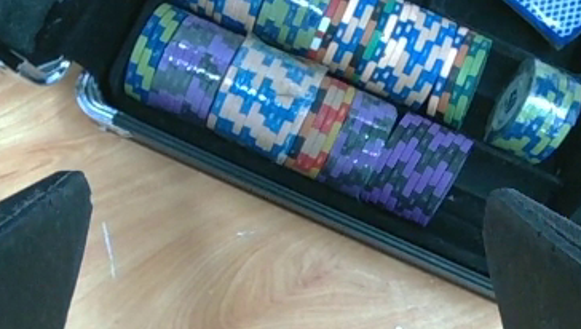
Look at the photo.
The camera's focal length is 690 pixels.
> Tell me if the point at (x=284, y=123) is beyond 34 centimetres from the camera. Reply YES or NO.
NO.
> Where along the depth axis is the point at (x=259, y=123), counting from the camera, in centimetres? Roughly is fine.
25 centimetres.
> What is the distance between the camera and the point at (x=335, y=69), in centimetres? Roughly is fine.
27 centimetres.
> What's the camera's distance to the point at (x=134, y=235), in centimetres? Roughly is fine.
28 centimetres.
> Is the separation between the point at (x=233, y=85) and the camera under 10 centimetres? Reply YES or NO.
NO.
